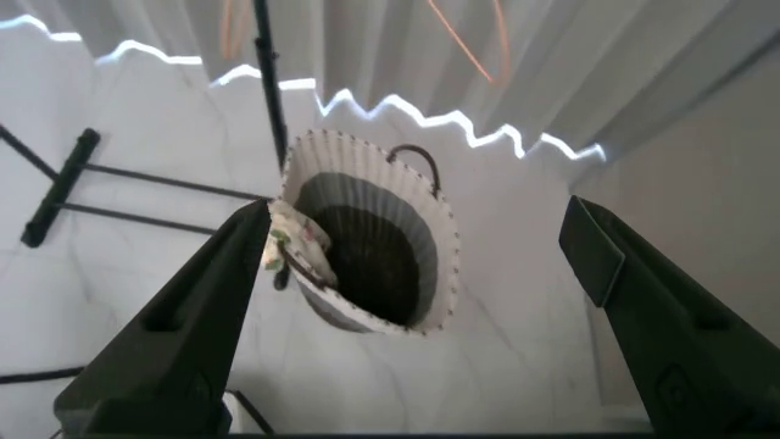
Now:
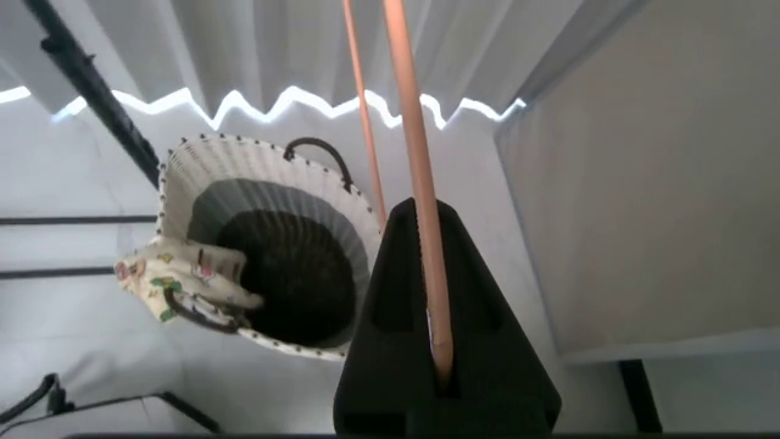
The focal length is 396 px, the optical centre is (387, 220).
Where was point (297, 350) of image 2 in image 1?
[370, 318]
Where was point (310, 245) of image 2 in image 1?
[384, 245]
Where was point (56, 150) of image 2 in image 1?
[196, 130]
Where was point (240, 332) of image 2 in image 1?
[326, 290]
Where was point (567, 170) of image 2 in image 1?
[637, 223]
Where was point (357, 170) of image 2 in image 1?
hidden
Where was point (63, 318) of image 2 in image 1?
[174, 264]
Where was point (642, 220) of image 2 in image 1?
[709, 279]
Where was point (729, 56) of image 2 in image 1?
out of view
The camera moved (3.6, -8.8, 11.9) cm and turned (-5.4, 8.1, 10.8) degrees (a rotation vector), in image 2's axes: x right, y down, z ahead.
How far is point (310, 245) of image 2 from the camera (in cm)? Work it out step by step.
In image 1: (384, 245)
Lens distortion: small
Without the rotation = (384, 245) rotated by (5.4, -8.1, -10.8) degrees = (329, 213)
Parallax in y = 213 − 245 = -32 px
Pixels from centre = 213 − 220 = -7 px
Depth = (focal length × move down − pixels from centre × move ahead) ÷ parallax = (396 × (-8.8) − (-7) × 11.9) ÷ (-32) = (-3484.8 − (-83.3)) ÷ (-32) = -3401.5 ÷ (-32) = 106.3 cm
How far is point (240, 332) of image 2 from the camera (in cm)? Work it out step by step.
In image 1: (326, 290)
Lens distortion: small
Without the rotation = (326, 290) rotated by (5.4, -8.1, -10.8) degrees = (280, 269)
Parallax in y = 269 − 332 = -63 px
Pixels from centre = 269 − 220 = 49 px
Depth = (focal length × move down − pixels from centre × move ahead) ÷ parallax = (396 × (-8.8) − 49 × 11.9) ÷ (-63) = (-3484.8 − 583.1) ÷ (-63) = -4067.9 ÷ (-63) = 64.6 cm
